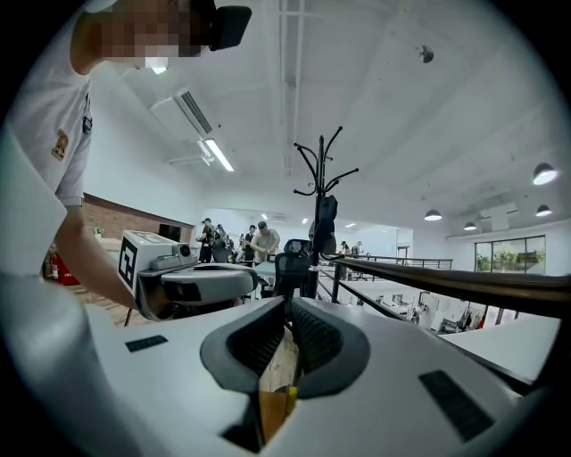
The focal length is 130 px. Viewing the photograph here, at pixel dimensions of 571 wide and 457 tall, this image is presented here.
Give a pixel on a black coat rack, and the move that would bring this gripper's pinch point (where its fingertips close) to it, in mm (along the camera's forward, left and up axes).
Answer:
(321, 196), offset (590, -184, 244)

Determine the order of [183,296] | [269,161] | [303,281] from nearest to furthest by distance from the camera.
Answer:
[183,296], [303,281], [269,161]

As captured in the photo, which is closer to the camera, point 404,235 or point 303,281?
point 303,281

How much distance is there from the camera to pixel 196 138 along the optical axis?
2183 millimetres

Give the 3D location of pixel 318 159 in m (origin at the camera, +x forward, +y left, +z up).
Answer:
(0.766, -0.183, 0.452)

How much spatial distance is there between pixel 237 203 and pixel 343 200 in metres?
3.837

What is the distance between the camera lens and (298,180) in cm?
468.8

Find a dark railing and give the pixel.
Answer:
[464,281]

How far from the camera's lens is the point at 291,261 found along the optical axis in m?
1.460

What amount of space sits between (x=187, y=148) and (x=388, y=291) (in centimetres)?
785.9

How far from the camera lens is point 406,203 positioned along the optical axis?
182.05 inches

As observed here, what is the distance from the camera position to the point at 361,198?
4.572 metres

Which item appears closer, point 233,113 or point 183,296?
point 183,296

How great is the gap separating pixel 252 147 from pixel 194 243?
3942 mm

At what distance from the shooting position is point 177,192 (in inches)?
137.13

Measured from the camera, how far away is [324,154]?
2.478 feet

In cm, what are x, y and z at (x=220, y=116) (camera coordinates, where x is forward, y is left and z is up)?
(233.9, 153.9, 265.0)

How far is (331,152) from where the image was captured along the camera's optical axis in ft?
11.637

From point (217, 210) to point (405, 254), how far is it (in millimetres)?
8421
